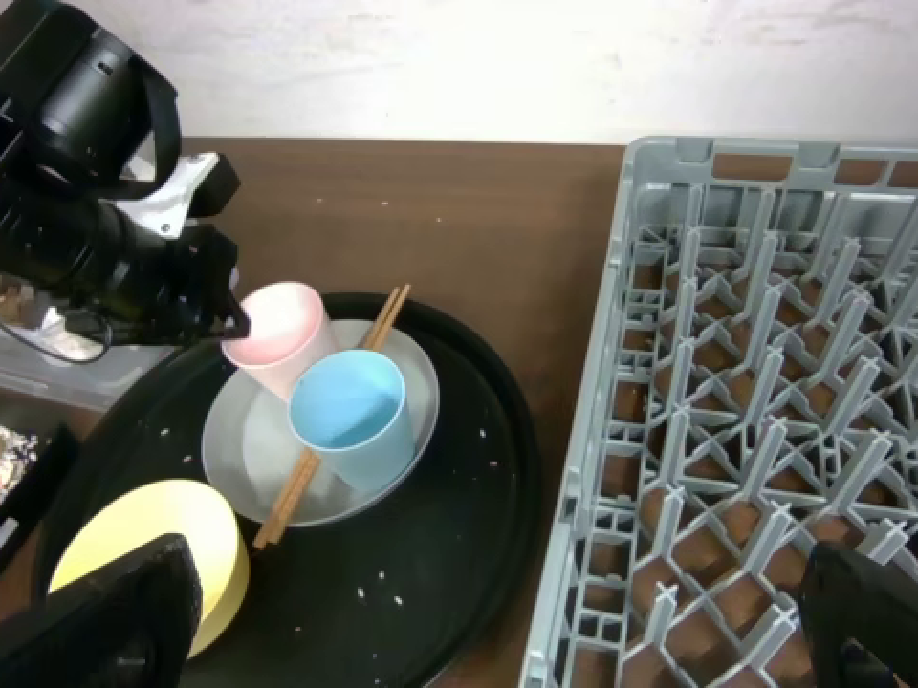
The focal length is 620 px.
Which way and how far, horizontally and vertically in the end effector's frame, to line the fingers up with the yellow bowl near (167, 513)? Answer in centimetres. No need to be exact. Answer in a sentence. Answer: The alignment correction needed for the yellow bowl near (167, 513) in the gripper's own frame is 22 cm to the left and 21 cm down.
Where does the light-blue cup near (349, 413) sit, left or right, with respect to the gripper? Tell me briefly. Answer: My answer: left.
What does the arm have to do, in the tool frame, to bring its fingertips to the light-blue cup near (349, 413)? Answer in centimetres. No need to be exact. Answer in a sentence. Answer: In the end effector's own frame, reaching the light-blue cup near (349, 413) takes a move of 10 cm to the left, 16 cm down and 31 cm forward.
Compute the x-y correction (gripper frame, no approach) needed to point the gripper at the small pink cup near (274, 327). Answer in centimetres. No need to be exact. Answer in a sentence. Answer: Move 16 cm to the left and 11 cm down.
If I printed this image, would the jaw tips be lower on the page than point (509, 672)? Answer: No.
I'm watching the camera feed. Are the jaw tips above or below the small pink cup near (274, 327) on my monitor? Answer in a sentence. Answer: The jaw tips appear below the small pink cup near (274, 327) in the photo.
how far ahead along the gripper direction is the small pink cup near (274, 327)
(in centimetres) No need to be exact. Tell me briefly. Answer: Approx. 35 cm.
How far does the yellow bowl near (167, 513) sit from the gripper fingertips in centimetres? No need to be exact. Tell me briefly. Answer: Around 41 cm, I'd say.
